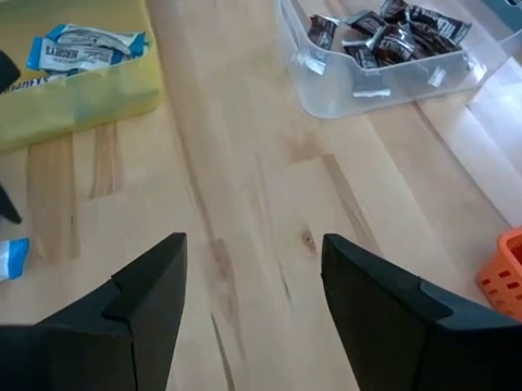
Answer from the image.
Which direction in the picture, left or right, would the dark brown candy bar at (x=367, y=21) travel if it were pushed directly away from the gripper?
right
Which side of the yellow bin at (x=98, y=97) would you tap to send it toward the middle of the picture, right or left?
left
